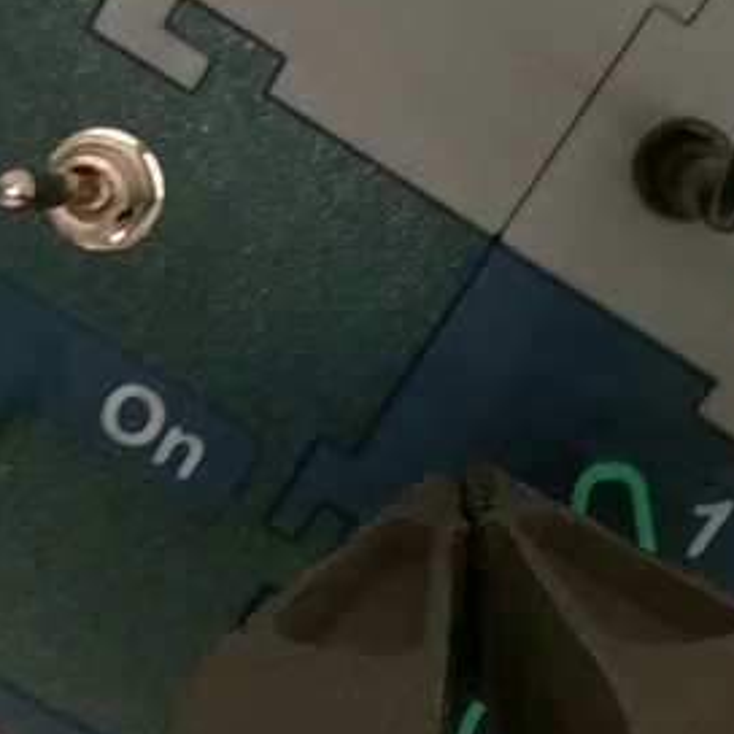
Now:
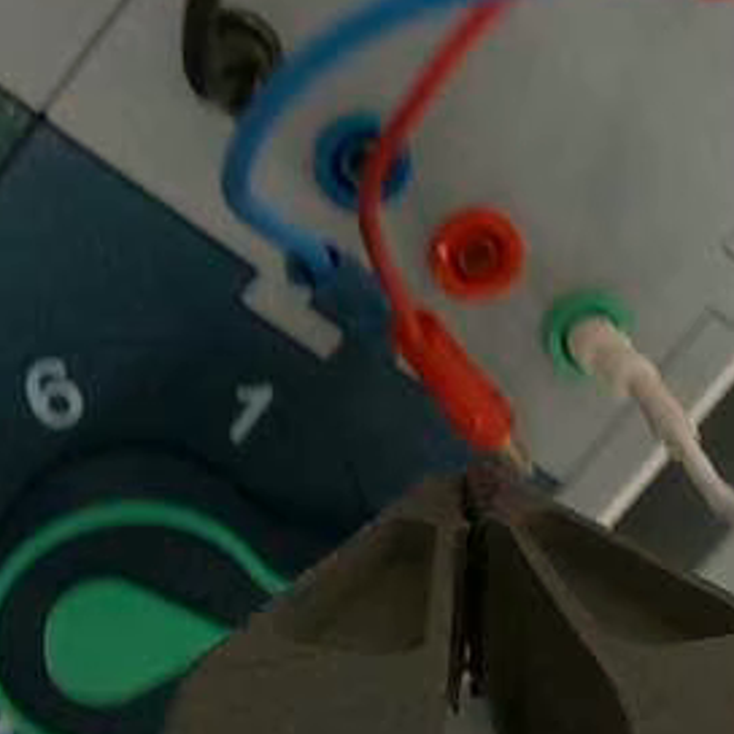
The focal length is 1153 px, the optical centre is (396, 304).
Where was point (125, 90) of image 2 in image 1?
[576, 209]
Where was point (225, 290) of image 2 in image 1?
[684, 403]
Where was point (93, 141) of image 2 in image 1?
[548, 263]
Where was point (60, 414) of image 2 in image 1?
hidden
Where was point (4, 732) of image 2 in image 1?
out of view
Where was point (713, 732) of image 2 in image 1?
on the gripper
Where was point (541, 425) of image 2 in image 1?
out of view
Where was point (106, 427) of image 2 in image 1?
hidden
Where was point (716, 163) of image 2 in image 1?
out of view
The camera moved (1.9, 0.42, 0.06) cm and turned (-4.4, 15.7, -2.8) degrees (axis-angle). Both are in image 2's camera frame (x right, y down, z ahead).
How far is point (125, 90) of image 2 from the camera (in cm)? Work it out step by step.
In image 1: (576, 209)
Lens distortion: small
Corrected for the turn = (576, 209) rotated by (4.4, -15.7, 2.8) degrees = (265, 121)
Disparity in x = 265 - 125 = 140 px
Pixels from centre = 265 - 396 = -131 px
Depth = (focal length × move right - pixels from centre × move ahead) / disparity = (1153 × 1.9 - (-131) × 0.06) / 140 = (2190.7 - (-7.86)) / 140 = 2198.56 / 140 = 15.7 cm
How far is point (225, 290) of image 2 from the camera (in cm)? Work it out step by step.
In image 1: (684, 403)
Lens distortion: small
Corrected for the turn = (684, 403) rotated by (4.4, -15.7, 2.8) degrees = (359, 318)
Disparity in x = 359 - 225 = 134 px
Pixels from centre = 359 - 396 = -37 px
Depth = (focal length × move right - pixels from centre × move ahead) / disparity = (1153 × 1.9 - (-37) × 0.06) / 134 = (2190.7 - (-2.22)) / 134 = 2192.92 / 134 = 16.4 cm
